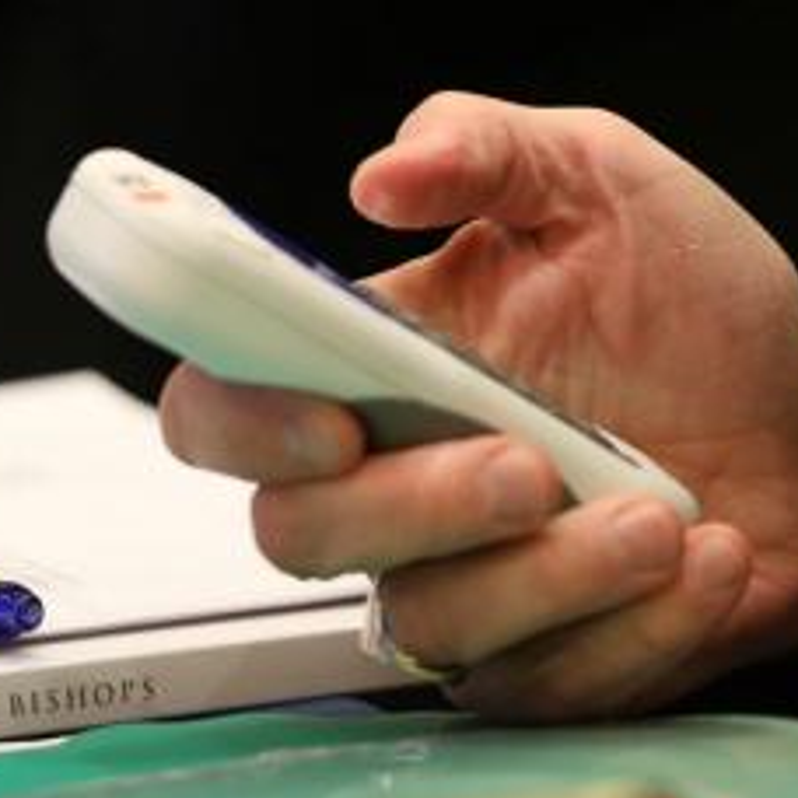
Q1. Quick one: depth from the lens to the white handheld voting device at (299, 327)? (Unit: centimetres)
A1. 82.4 cm

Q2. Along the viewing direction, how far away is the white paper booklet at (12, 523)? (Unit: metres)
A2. 0.980 m

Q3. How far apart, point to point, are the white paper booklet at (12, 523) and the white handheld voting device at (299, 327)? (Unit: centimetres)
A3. 17.4 cm

